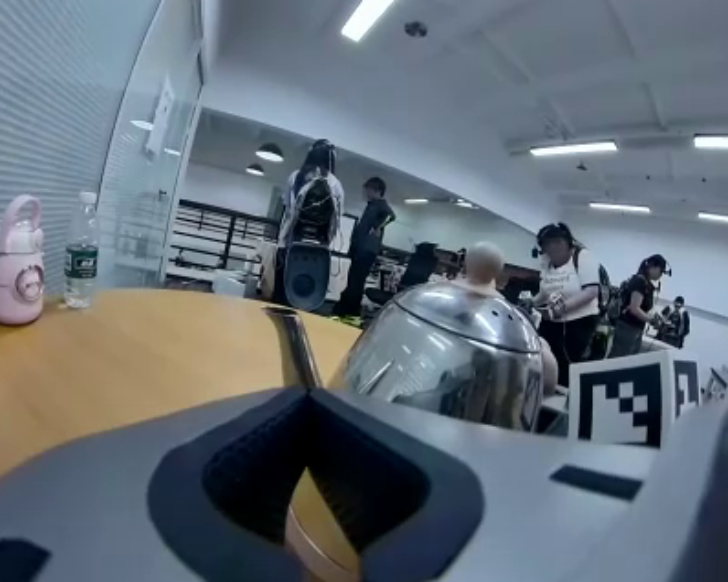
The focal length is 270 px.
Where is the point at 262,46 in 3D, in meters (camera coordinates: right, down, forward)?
(-1.109, -2.976, 2.427)

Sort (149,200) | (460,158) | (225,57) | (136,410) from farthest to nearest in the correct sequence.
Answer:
(460,158) → (225,57) → (149,200) → (136,410)

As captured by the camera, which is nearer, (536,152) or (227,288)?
(227,288)

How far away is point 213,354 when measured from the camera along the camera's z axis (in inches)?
16.93

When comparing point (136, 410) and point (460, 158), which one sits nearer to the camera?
point (136, 410)

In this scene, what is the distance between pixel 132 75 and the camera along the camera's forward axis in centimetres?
68.1

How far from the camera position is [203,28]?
1293mm

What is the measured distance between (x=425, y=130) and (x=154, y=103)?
3828mm

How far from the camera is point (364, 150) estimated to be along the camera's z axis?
3518 millimetres

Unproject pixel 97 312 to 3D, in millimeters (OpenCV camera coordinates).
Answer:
(-510, 58, 386)

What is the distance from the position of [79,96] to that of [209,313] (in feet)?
2.653

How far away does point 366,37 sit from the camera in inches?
106.51

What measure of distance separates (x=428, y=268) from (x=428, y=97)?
9.092 ft

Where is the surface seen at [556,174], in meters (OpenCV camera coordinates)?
(4.644, -2.547, 5.719)

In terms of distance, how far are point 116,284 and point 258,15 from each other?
3.436 meters

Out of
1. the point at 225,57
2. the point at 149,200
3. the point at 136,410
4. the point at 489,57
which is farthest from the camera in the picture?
the point at 489,57

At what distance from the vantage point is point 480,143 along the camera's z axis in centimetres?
444.7

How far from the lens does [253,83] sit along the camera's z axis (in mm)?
2560

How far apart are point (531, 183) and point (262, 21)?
5850 millimetres

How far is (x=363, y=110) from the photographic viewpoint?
3.338 m

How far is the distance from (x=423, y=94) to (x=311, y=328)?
4.388 m

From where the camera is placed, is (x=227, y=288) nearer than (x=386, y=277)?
Yes

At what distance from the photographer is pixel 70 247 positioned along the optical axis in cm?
32.7
